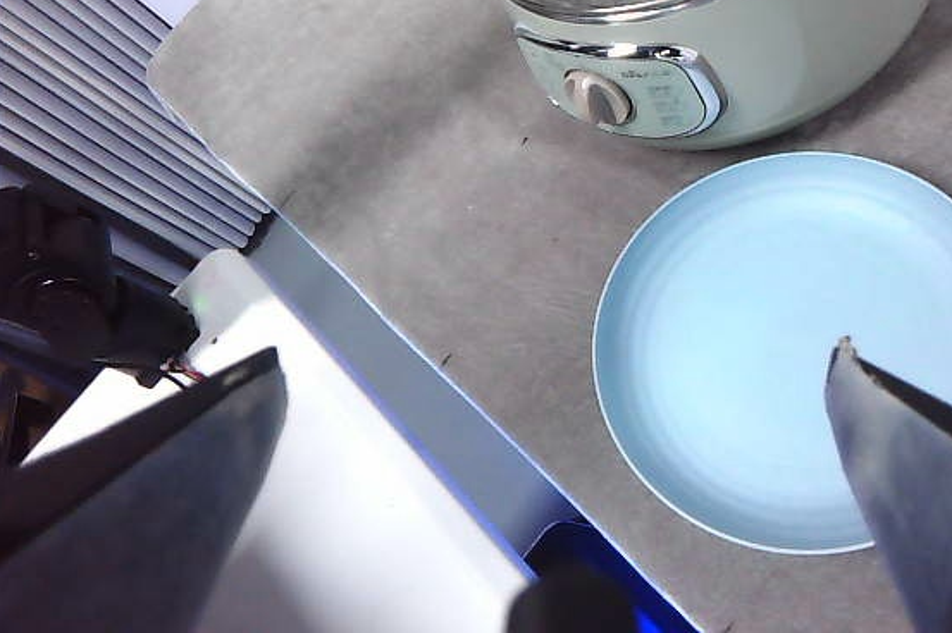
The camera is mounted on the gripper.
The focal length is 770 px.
The approach-axis offset between the TCP and the knob at (601, 104) is 292 millimeters.
The arm's lateral step to align the jaws with the knob at (601, 104) is 23 millimeters to the right.
Moving straight along its axis, the tool tip reaches the level of the light-blue plate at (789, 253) after 262 millimeters.
